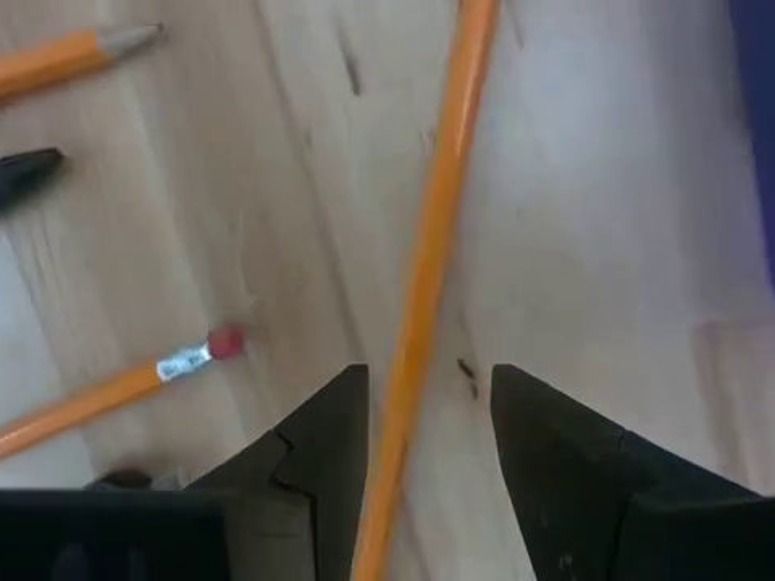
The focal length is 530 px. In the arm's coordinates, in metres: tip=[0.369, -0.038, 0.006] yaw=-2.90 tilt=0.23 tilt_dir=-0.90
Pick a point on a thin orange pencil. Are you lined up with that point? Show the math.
Thin orange pencil: pixel (422, 307)
Going straight down, the gripper lands at: (434, 361)
Error right in the picture: about -0.003 m
Error up in the picture: about 0.013 m
Picture right, in the arm's axes = (cos(yaw), sin(yaw)) = (cos(-2.90), sin(-2.90)) = (-0.971, -0.239)
Picture up, in the arm's axes = (-sin(yaw), cos(yaw)) = (0.239, -0.971)
Move = error right * picture right + error up * picture up = -0.003 * (-0.971, -0.239) + 0.013 * (0.239, -0.971) = (0.006, -0.012) m
Goal = tip + move = (0.369, -0.038) + (0.006, -0.012) = (0.375, -0.050) m
Length of the move = sqrt(0.006^2 + (-0.012)^2) = 0.013 m
Lined up (within 0.02 m)? 0.013 < 0.02, so yes
